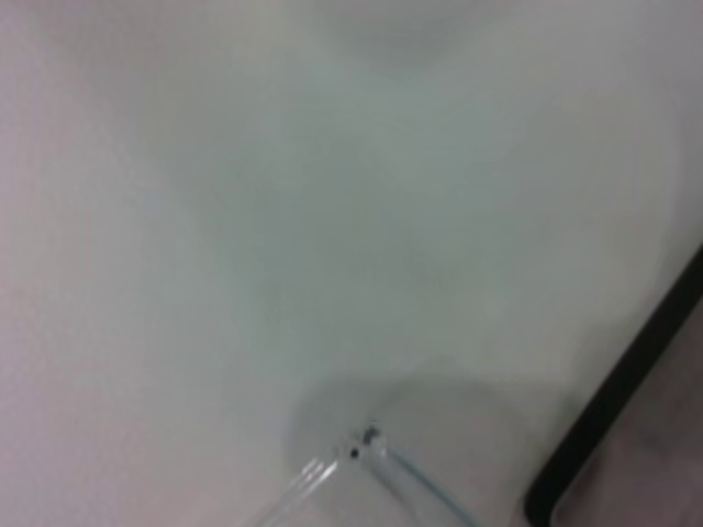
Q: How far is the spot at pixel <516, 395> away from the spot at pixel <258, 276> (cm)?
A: About 9.5 cm apart.
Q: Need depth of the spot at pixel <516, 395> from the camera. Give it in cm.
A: Roughly 22.1 cm from the viewpoint.
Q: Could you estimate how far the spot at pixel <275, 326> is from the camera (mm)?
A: Maybe 194 mm.
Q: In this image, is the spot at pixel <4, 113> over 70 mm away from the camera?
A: Yep.
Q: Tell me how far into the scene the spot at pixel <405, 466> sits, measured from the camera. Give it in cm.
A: The camera is 20.8 cm from the spot at pixel <405, 466>.
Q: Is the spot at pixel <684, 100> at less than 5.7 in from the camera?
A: Nope.
